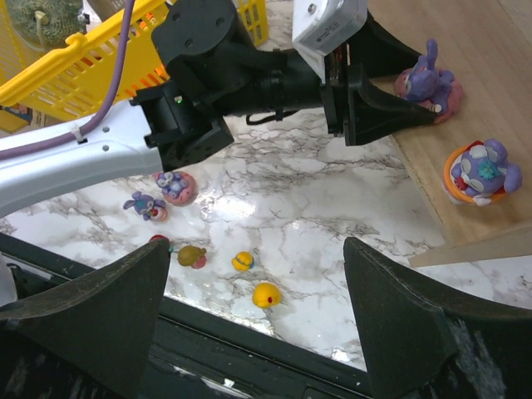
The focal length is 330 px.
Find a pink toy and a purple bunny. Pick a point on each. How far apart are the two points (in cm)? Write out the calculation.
Pink toy: pixel (178, 184), depth ≈ 58.8 cm
Purple bunny: pixel (152, 208), depth ≈ 58.4 cm
Offset in the image plane ≈ 6.2 cm
Depth offset = 58.8 - 58.4 = 0.4 cm
Straight-line distance = √(offset in the image plane² + depth offset²) = √(6.2² + 0.4²) = 6.2 cm
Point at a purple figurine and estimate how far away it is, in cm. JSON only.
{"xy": [483, 174], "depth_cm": 24.1}
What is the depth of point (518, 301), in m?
0.466
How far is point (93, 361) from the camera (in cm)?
8.5
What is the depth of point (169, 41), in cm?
24.1
